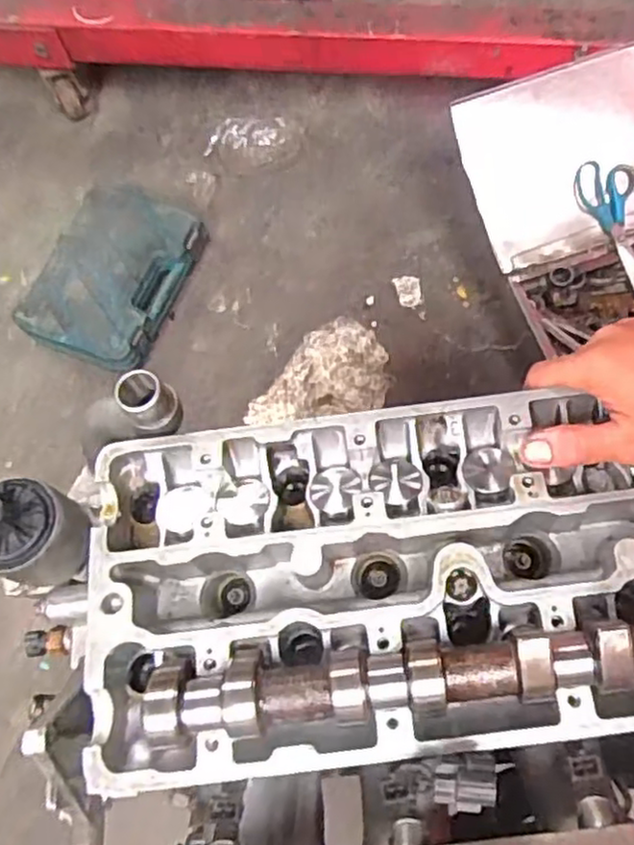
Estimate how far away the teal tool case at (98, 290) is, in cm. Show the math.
Edge pixels: (153, 195), (68, 353)
Real size ~ 27.4 cm
Apparent size = sqrt((153 - 68)**2 + (353 - 195)**2) = 179 px
Focal length ~ 700 px
Distance from the camera = focal length * real size / apparent size = 700 * 27.4 / 179 = 107.2 cm
